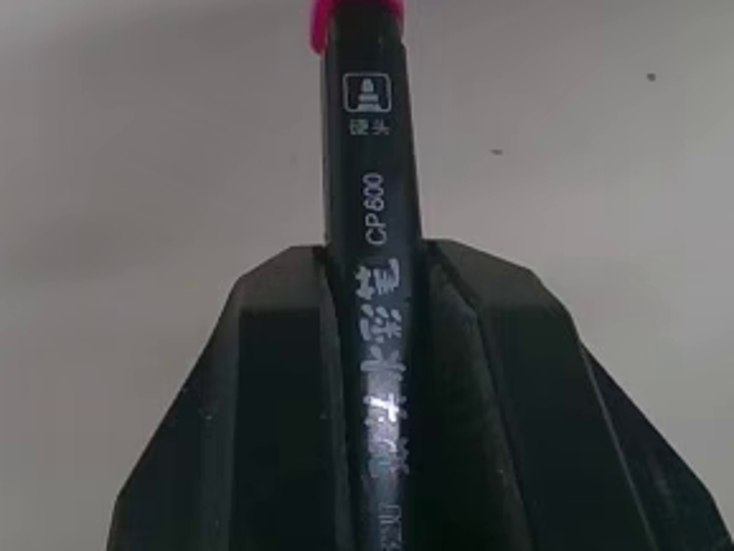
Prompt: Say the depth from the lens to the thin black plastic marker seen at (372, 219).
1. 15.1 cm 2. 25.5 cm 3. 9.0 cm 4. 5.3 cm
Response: 3.

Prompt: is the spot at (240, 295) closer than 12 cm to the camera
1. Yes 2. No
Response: 1.

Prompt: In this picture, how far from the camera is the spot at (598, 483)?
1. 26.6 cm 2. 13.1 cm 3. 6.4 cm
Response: 3.

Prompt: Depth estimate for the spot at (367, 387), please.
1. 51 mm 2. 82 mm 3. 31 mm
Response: 2.

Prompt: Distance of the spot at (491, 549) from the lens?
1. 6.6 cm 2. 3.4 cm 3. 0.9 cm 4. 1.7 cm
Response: 1.

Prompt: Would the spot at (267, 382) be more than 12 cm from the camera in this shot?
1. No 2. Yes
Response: 1.

